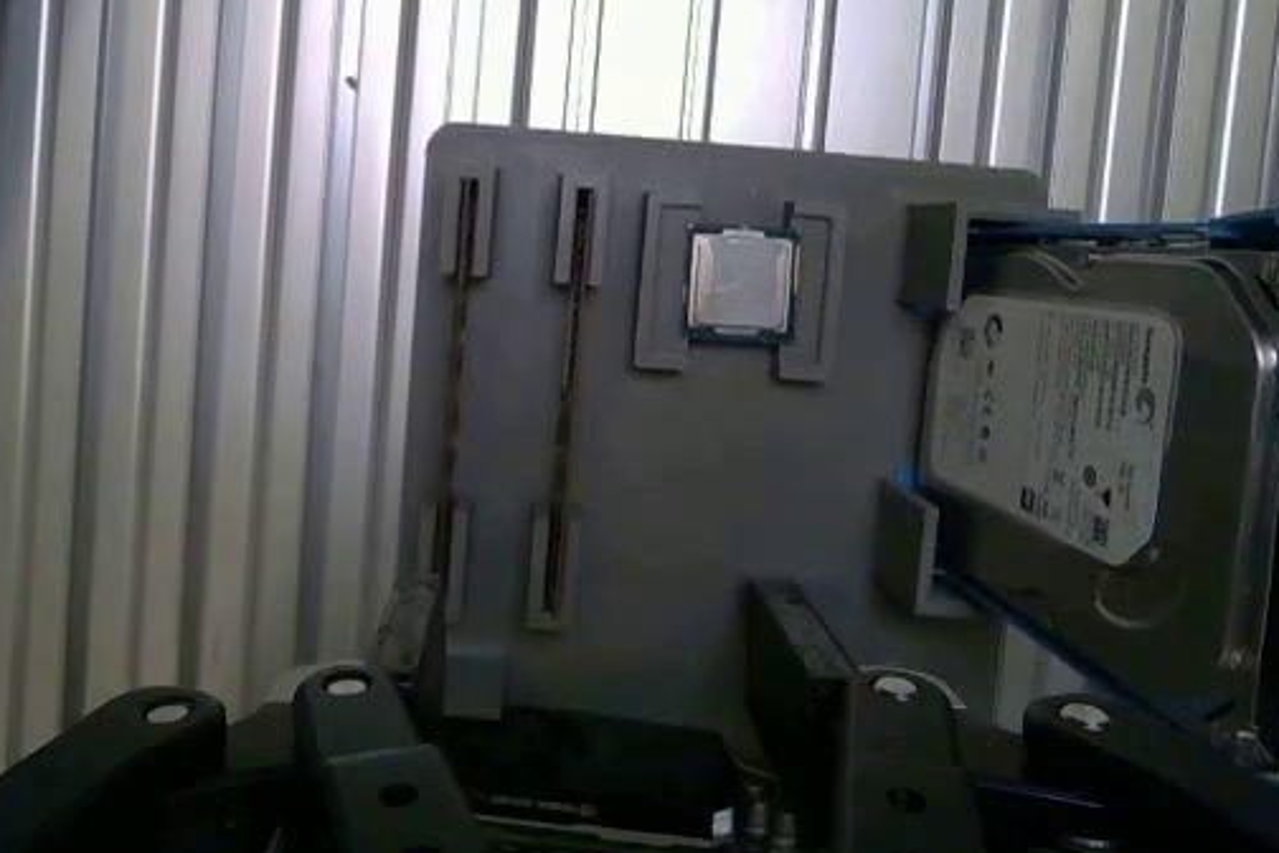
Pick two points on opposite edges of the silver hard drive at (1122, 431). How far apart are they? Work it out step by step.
True span: about 10.0 cm
Edges: (1098, 673), (1142, 244)
Span in pixels = sqrt((1142 - 1098)^2 + (673 - 244)^2) = 431 px
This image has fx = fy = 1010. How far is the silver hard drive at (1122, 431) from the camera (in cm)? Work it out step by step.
Depth = focal length * true span / span in pixels = 1010 * 10.0 / 431 = 23.4 cm
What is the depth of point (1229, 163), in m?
0.34
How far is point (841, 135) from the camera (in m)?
0.33
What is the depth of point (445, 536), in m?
0.33
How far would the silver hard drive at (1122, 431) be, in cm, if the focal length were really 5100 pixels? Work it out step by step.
Depth = focal length * true span / span in pixels = 5100 * 10.0 / 431 = 118.3 cm
